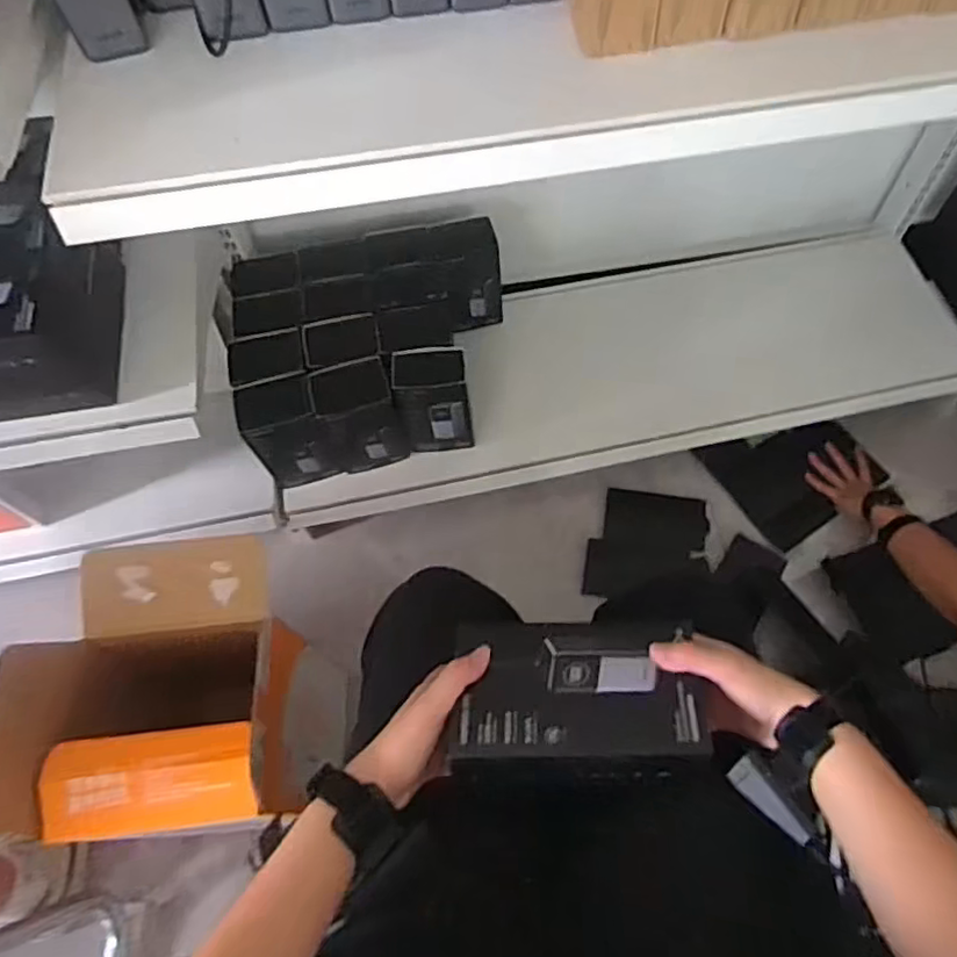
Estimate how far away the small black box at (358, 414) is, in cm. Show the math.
Edges: (341, 364), (373, 469)
Real size ≈ 15.9 cm
Apparent size = √((373 − 341)² + (469 − 364)²) = 110 px
Focal length ≈ 700 px
Distance = focal length × real size / apparent size = 700 × 15.9 / 110 = 101.2 cm
